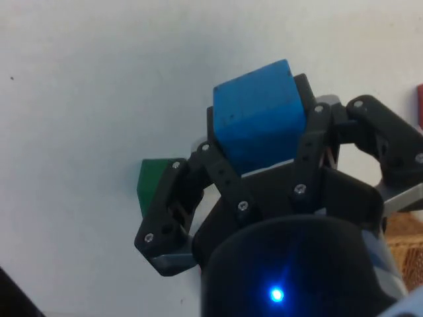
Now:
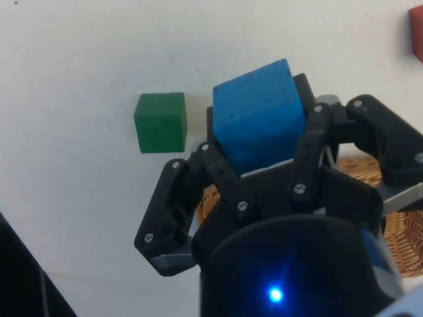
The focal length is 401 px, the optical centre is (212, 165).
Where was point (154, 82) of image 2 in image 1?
[156, 149]
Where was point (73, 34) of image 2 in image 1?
[72, 107]
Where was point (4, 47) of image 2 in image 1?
[0, 118]
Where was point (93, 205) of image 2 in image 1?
[92, 257]
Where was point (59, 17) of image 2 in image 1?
[58, 91]
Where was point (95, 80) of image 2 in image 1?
[95, 147]
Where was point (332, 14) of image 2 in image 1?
[338, 91]
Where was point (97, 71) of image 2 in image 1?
[97, 140]
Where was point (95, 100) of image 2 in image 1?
[95, 165]
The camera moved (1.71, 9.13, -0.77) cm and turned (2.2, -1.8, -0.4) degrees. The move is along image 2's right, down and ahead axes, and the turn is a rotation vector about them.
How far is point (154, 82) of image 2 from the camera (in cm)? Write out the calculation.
Same point in image 1: (156, 149)
Lens distortion: small
Without the rotation = (156, 149) rotated by (-2.2, 1.8, 0.4) degrees = (169, 164)
Disparity in y = 164 - 82 = 82 px
Pixels from centre = 164 - 165 = -1 px
Depth = (focal length * move down - pixels from centre * move ahead) / disparity = (401 * 9.13 - (-1) * (-0.77)) / 82 = (3661.13 - 0.77) / 82 = 3660.36 / 82 = 44.6 cm
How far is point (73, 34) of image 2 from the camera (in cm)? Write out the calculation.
Same point in image 1: (72, 107)
Lens distortion: small
Without the rotation = (72, 107) rotated by (-2.2, 1.8, 0.4) degrees = (87, 122)
Disparity in y = 122 - 34 = 88 px
Pixels from centre = 122 - 165 = -43 px
Depth = (focal length * move down - pixels from centre * move ahead) / disparity = (401 * 9.13 - (-43) * (-0.77)) / 88 = (3661.13 - 33.11) / 88 = 3628.02 / 88 = 41.2 cm
